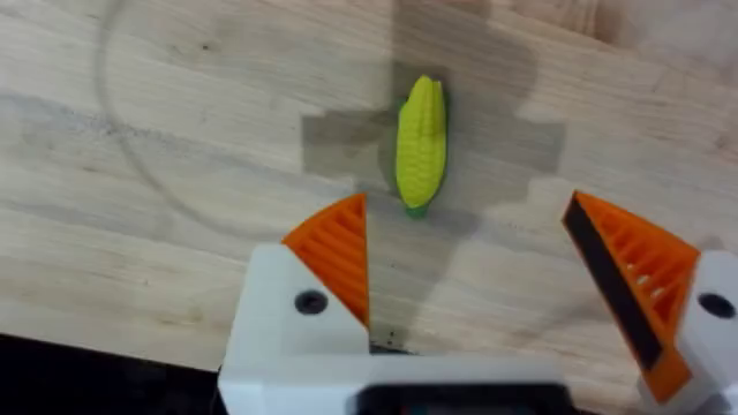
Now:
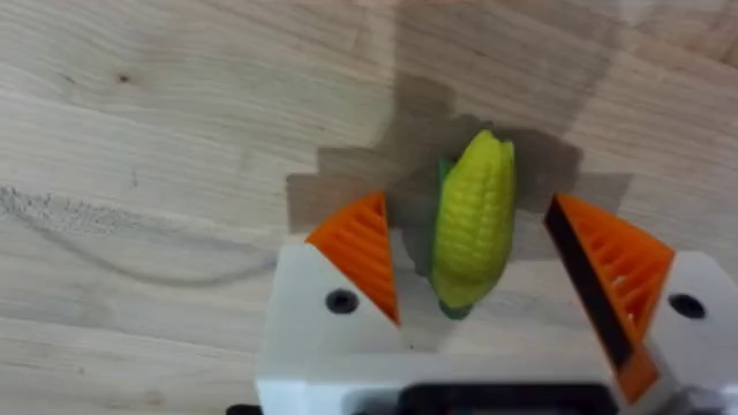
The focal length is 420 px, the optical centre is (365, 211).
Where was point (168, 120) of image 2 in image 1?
[230, 75]
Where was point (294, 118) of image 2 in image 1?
[309, 73]
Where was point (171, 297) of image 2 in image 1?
[219, 213]
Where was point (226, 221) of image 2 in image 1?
[262, 149]
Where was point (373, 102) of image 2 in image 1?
[359, 62]
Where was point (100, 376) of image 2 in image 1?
[159, 286]
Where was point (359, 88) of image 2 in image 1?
[350, 53]
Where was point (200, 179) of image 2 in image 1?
[246, 117]
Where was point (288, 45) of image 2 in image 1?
[306, 26]
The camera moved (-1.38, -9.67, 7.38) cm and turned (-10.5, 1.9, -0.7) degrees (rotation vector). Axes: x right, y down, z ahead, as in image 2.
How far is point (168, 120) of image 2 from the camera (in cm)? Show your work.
Same point in image 1: (230, 75)
Lens distortion: small
Corrected for the turn = (230, 75) rotated by (10.5, -1.9, 0.7) degrees = (205, -21)
Parallax in y = -21 - 120 = -141 px
Pixels from centre = -21 - 211 = -232 px
Depth = (focal length * move down - pixels from centre * move ahead) / parallax = (420 * (-9.67) - (-232) * 7.38) / (-141) = (-4061.4 - (-1712.16)) / (-141) = -2349.24 / (-141) = 16.7 cm
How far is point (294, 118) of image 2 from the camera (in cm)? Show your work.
Same point in image 1: (309, 73)
Lens distortion: small
Corrected for the turn = (309, 73) rotated by (10.5, -1.9, 0.7) degrees = (292, -21)
Parallax in y = -21 - 118 = -139 px
Pixels from centre = -21 - 211 = -232 px
Depth = (focal length * move down - pixels from centre * move ahead) / parallax = (420 * (-9.67) - (-232) * 7.38) / (-139) = (-4061.4 - (-1712.16)) / (-139) = -2349.24 / (-139) = 16.9 cm
